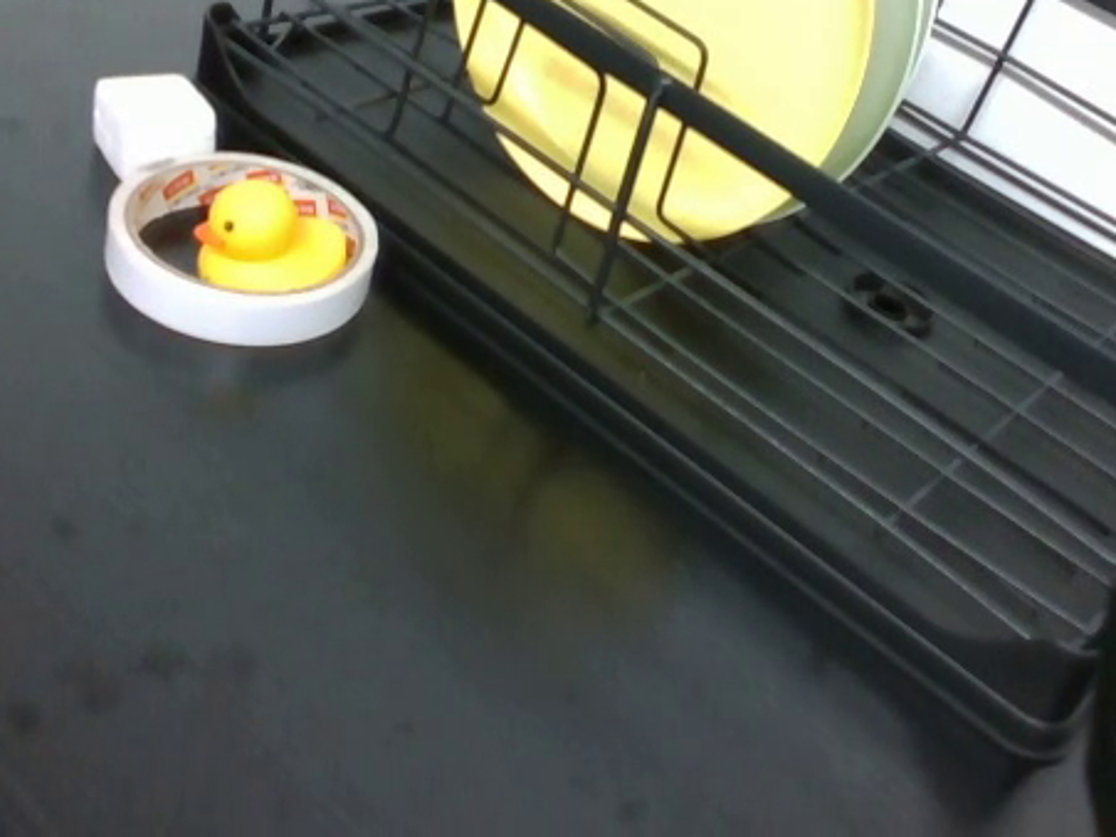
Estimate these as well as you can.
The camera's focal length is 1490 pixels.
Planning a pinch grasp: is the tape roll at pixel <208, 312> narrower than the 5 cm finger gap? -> No.
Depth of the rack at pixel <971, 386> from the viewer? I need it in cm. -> Estimated at 58.2 cm.
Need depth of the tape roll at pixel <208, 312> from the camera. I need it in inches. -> I'd say 19.5 in.
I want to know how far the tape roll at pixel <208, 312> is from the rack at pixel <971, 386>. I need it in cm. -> 28.8 cm or so.
